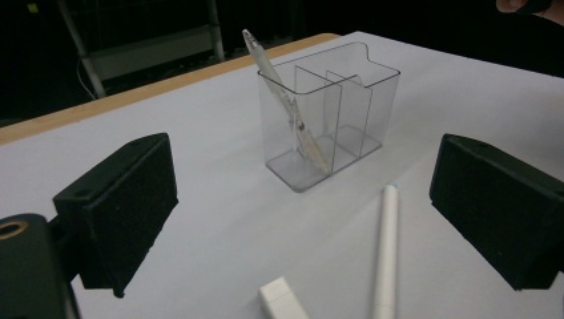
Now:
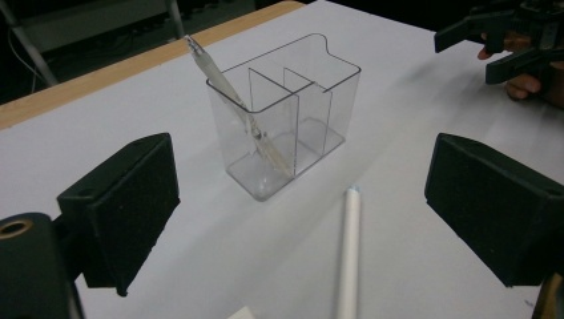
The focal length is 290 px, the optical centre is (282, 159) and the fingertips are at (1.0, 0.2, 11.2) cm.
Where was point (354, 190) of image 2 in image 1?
[392, 186]
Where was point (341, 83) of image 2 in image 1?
[381, 81]
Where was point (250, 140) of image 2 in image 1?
[293, 132]
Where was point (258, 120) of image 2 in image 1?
[302, 112]
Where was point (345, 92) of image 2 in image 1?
[383, 93]
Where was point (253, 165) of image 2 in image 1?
[292, 161]
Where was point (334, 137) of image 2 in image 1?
[371, 142]
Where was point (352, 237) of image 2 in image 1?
[390, 226]
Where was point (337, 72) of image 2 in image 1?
[377, 74]
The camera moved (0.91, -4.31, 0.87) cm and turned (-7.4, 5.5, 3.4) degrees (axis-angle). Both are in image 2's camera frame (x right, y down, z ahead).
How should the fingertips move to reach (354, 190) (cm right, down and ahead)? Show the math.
In image 1: (392, 186)
Lens distortion: small
Without the rotation = (392, 186) rotated by (7.4, -5.5, -3.4) degrees = (361, 143)
Parallax in y = 143 - 190 = -47 px
Pixels from centre = 143 - 159 = -16 px
Depth = (focal length · move down - pixels from centre · move ahead) / parallax = (290 · (-4.31) - (-16) · 0.87) / (-47) = (-1249.9 - (-13.92)) / (-47) = -1235.98 / (-47) = 26.3 cm
Right of the camera = (x - centre x) · depth / focal length = (354 - 282) · 26.3 / 290 = 6.5 cm
Down from the camera = (y - centre y) · depth / focal length = (190 - 159) · 26.3 / 290 = 2.8 cm
Offset = (right, down, depth) - fingertips = (6.5, 2.8, 26.3) - (1.0, 0.2, 11.2) = (5.5, 2.6, 15.1) cm
Between the fingers? no
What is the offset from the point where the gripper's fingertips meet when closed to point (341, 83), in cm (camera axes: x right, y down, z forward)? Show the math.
In image 1: (381, 81)
Lens distortion: small
Without the rotation = (381, 81) rotated by (7.4, -5.5, -3.4) degrees = (349, 37)
Parallax in y = 37 - 83 = -46 px
Pixels from centre = 37 - 159 = -122 px
Depth = (focal length · move down - pixels from centre · move ahead) / parallax = (290 · (-4.31) - (-122) · 0.87) / (-46) = (-1249.9 - (-106.14)) / (-46) = -1143.76 / (-46) = 24.9 cm
Right of the camera = (x - centre x) · depth / focal length = (341 - 282) · 24.9 / 290 = 5.1 cm
Down from the camera = (y - centre y) · depth / focal length = (83 - 159) · 24.9 / 290 = -6.5 cm
Offset = (right, down, depth) - fingertips = (5.1, -6.5, 24.9) - (1.0, 0.2, 11.2) = (4.1, -6.7, 13.7) cm
Between the fingers? no
